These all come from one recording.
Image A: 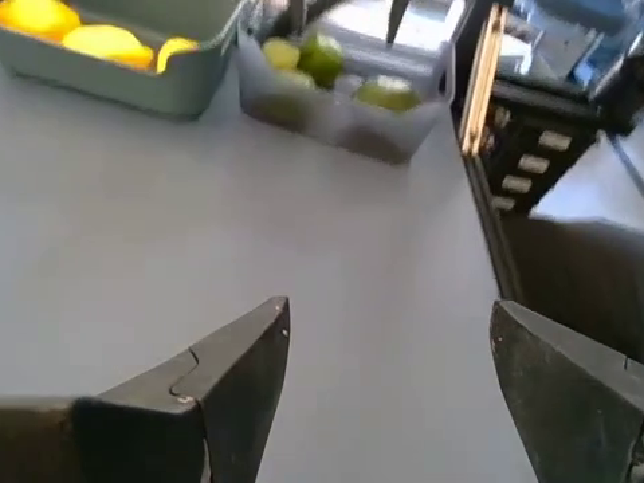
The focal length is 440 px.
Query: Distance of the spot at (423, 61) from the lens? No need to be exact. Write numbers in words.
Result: Forty-nine centimetres.
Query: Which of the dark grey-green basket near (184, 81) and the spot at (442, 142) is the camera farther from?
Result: The spot at (442, 142).
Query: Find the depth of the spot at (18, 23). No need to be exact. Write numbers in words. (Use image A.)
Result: Thirty-five centimetres.
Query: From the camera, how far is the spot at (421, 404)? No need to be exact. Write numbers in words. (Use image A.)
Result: Twenty-eight centimetres.
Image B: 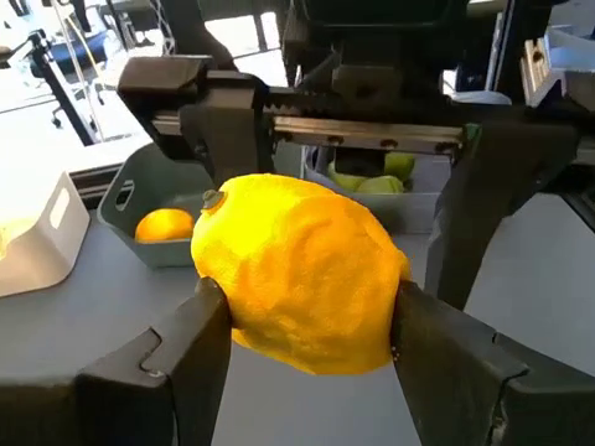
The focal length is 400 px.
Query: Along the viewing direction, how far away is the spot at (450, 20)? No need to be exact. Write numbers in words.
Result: Twelve centimetres.
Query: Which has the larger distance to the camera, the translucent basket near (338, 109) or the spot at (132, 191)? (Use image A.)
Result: The translucent basket near (338, 109).
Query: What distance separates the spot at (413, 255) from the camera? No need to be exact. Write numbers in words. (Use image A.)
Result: Thirty-six centimetres.
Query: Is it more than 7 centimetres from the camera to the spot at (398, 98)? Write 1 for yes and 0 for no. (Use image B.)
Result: 1
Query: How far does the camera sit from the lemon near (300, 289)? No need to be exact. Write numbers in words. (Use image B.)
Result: Eight centimetres.
